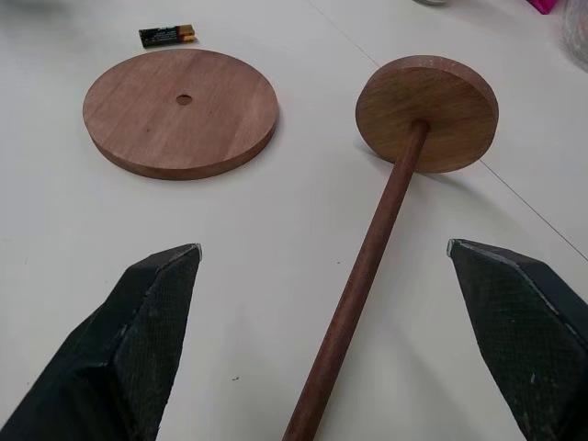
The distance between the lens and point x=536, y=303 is 0.067 m.
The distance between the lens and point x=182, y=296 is 0.087 m.
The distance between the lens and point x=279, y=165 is 0.256 m.
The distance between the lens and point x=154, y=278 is 0.072 m.
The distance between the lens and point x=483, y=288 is 0.086 m.
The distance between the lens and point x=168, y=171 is 0.231 m.
